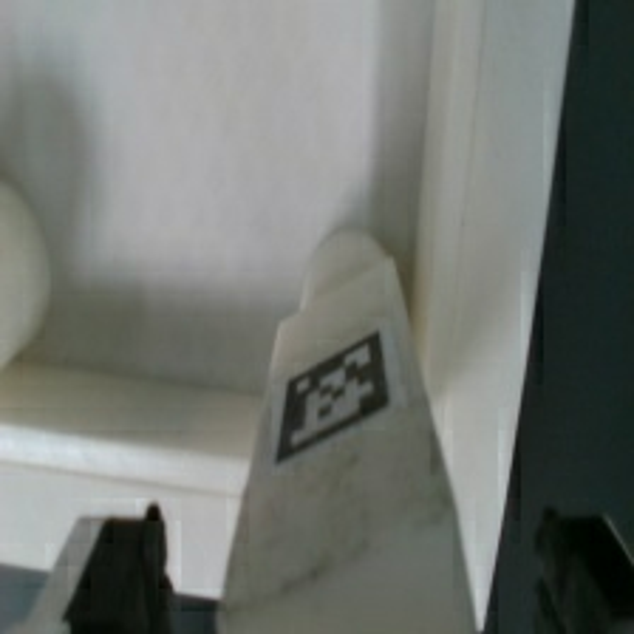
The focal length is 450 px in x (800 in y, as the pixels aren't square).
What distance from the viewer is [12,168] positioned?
0.470 feet

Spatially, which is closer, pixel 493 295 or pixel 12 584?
pixel 493 295

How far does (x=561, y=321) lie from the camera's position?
149 millimetres

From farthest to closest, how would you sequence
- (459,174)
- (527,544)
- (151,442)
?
(527,544)
(151,442)
(459,174)

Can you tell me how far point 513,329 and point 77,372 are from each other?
140 mm

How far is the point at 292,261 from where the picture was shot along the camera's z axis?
14.6 centimetres

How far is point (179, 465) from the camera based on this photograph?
0.135 meters

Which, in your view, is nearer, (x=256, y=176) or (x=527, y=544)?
(x=256, y=176)

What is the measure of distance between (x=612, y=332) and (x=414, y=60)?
85 millimetres

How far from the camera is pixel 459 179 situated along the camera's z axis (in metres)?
0.116

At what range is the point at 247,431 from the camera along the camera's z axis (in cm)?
14.2

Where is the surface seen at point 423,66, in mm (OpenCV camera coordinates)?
(30, -41, 134)

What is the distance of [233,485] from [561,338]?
111 millimetres

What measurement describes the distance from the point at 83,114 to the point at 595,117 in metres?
0.158

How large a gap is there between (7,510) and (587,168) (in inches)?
7.56

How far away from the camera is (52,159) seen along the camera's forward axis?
143mm

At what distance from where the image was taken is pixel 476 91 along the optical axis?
0.367 ft

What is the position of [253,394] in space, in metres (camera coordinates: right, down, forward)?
(-0.024, 0.016, 0.154)

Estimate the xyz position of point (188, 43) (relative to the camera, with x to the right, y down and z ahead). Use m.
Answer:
(-0.040, -0.045, 0.135)

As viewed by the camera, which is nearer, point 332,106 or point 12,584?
point 332,106

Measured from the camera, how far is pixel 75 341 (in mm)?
153

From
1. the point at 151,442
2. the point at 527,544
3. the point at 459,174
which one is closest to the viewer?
the point at 459,174

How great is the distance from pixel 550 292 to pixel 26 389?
17.3 centimetres
